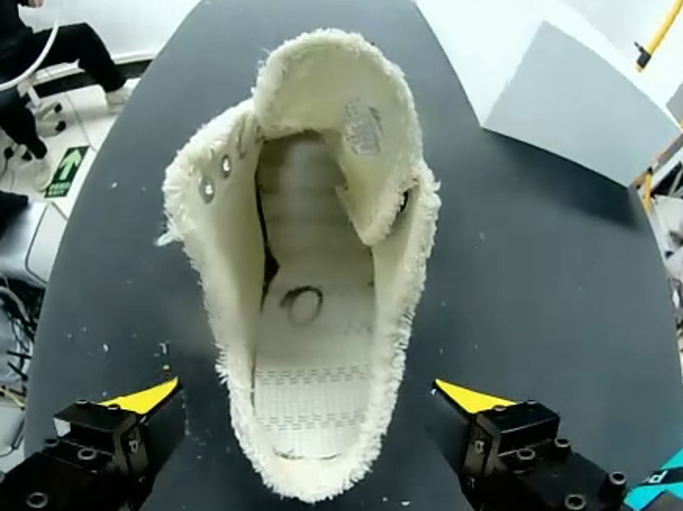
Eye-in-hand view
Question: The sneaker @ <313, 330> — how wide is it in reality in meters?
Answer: about 0.089 meters

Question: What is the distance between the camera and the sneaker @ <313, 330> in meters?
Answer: about 0.177 meters

